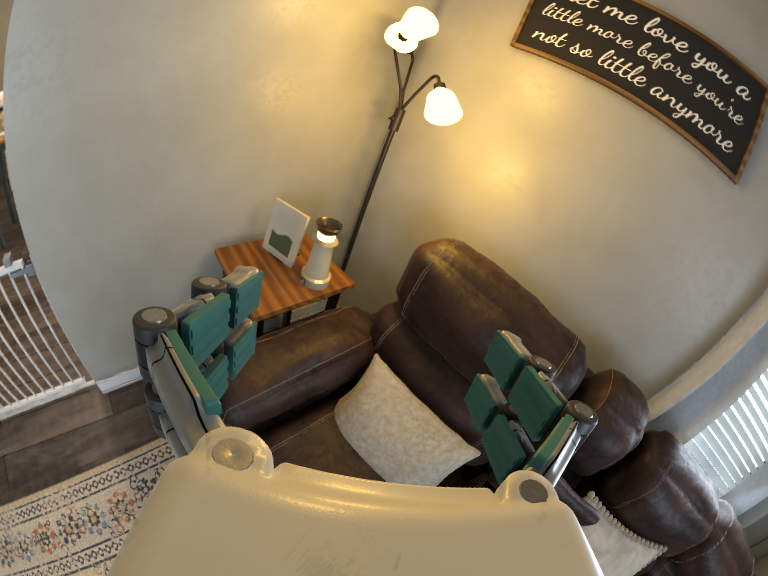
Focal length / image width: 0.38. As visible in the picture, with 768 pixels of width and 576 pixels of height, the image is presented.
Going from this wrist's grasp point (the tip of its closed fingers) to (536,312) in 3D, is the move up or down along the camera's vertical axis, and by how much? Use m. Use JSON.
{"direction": "down", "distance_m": 0.036}

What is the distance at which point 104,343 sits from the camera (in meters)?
0.810

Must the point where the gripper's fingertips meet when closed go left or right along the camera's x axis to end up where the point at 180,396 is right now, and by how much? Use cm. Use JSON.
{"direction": "left", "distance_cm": 4.1}

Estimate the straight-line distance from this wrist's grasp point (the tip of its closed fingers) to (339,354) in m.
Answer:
0.765

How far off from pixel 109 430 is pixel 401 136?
1.883 metres

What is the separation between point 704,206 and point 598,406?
27.62 inches

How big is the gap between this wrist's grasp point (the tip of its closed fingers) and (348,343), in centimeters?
78.7

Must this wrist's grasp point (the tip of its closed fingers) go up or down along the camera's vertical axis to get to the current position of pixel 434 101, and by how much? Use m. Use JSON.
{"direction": "up", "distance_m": 0.566}

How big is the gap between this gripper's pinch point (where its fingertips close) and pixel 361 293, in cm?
149.9

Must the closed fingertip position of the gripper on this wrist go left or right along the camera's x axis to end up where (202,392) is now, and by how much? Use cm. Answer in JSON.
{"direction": "left", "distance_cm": 3.4}

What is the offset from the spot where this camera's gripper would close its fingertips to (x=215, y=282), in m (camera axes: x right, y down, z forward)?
(-0.060, -0.030, -0.044)

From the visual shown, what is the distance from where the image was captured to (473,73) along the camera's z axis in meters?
0.885

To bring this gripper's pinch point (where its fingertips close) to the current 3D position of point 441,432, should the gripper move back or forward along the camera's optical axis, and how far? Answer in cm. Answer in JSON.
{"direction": "forward", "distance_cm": 61.6}

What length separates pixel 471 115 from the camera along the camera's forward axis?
0.954 meters

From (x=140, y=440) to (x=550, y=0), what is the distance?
236.7cm

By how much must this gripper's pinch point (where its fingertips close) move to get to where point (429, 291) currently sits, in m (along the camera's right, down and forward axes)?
(0.131, -0.018, 0.663)

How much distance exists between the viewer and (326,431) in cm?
83.3

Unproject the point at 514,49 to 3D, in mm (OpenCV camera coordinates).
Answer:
(471, -861, 746)

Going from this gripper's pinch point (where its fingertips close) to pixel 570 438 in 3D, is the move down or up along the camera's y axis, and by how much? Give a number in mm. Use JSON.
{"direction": "down", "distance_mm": 19}

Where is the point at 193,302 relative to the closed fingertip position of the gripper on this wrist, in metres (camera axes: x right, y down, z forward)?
(-0.060, -0.023, -0.059)
